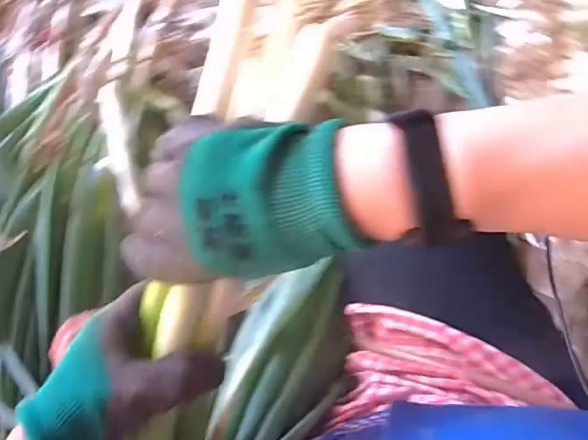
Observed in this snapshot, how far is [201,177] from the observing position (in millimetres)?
285

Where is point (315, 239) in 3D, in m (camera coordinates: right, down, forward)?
(0.011, 0.010, 0.279)

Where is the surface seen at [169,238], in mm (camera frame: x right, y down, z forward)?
(-69, 9, 292)

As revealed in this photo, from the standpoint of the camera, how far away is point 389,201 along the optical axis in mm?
257

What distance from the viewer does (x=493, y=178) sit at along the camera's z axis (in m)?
0.24

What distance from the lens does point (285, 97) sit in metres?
0.31

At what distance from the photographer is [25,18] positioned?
0.90 m

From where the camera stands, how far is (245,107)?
321mm

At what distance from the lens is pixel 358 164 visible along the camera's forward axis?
25.9cm

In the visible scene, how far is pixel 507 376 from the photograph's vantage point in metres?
0.44

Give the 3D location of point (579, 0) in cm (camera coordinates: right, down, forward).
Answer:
(53.9, -45.1, 89.0)

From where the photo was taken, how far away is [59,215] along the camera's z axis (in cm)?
67.4
